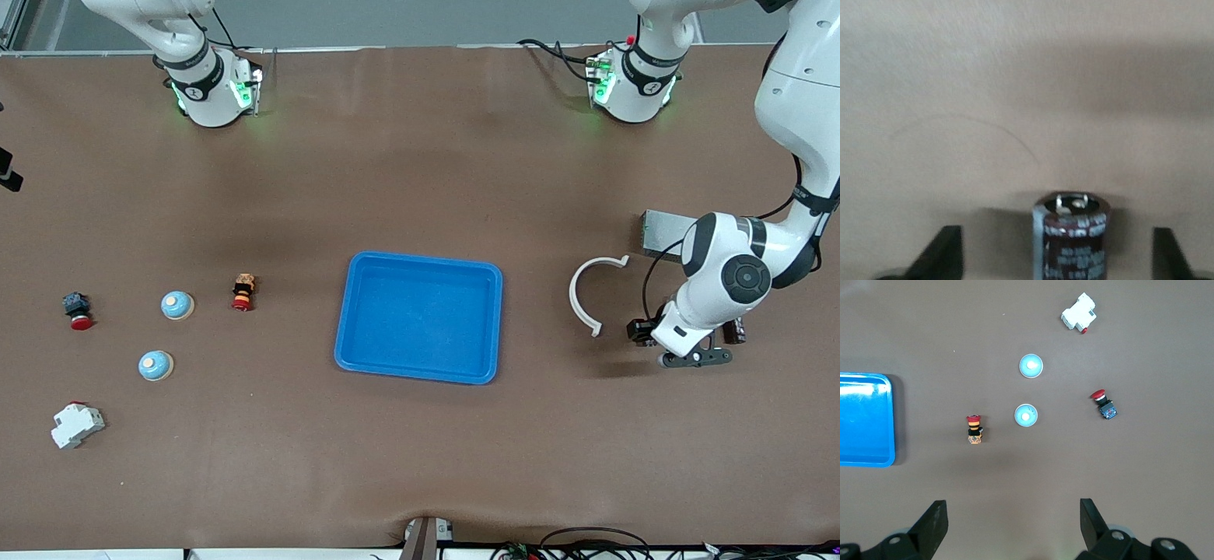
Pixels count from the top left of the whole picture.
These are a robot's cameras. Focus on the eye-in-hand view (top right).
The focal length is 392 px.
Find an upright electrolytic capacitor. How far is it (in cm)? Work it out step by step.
Position in the image: (1070, 262)
Edges: (1032, 263), (1105, 263)
Apparent size = 1105 - 1032 = 73 px
True size: about 2.7 cm
Depth = focal length * true size / apparent size = 392 * 2.7 / 73 = 14.5 cm
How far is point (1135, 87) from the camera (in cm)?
16.0
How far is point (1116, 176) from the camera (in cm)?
16.5
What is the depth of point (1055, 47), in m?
0.159
